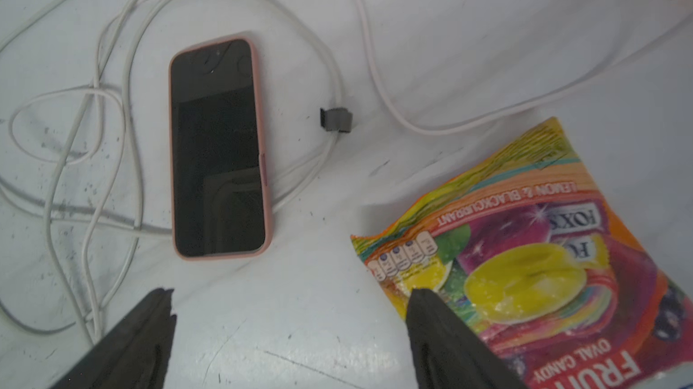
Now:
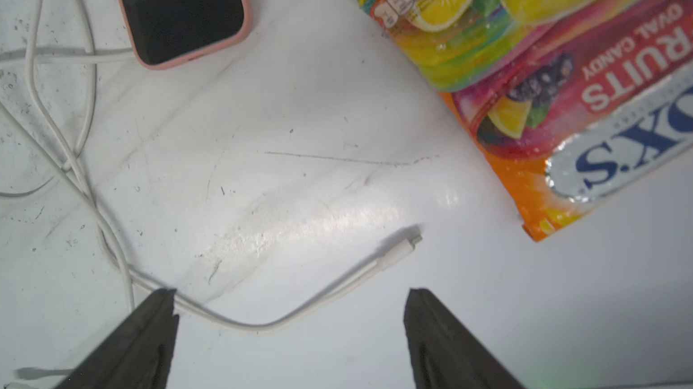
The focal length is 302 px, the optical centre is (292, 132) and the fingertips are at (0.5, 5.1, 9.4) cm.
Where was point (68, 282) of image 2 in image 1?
out of view
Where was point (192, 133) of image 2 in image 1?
[203, 315]
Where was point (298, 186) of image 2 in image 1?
out of view
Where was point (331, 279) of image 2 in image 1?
out of view
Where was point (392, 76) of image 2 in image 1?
[381, 314]
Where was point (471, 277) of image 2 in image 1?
out of view
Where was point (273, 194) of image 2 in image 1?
out of view
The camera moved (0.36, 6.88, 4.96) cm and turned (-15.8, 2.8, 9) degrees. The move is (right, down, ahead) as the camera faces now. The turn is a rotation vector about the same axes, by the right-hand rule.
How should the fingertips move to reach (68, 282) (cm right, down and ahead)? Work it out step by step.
In image 1: out of view, so can't triangulate
Depth by eye ≈ 22.8 cm
Right of the camera ≈ -16.9 cm
Down from the camera ≈ 10.6 cm
From the fingertips = (right, down, depth) - fingertips = (-16.9, 10.6, 22.8) - (0.5, 5.1, 9.4) = (-17.4, 5.5, 13.4) cm
Between the fingers? no
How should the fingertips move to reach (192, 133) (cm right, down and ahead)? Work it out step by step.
In image 1: (203, 315)
Lens distortion: small, but non-square pixels can throw off triangulation
Depth by eye ≈ 19.2 cm
Right of the camera = (x - centre x) * depth / focal length = (192 - 292) * 19.2 / 302 = -6.4 cm
Down from the camera = (y - centre y) * depth / focal length = (133 - 132) * 19.2 / 302 = 0.1 cm
From the fingertips = (right, down, depth) - fingertips = (-6.4, 0.1, 19.2) - (0.5, 5.1, 9.4) = (-6.9, -5.0, 9.8) cm
Between the fingers? no
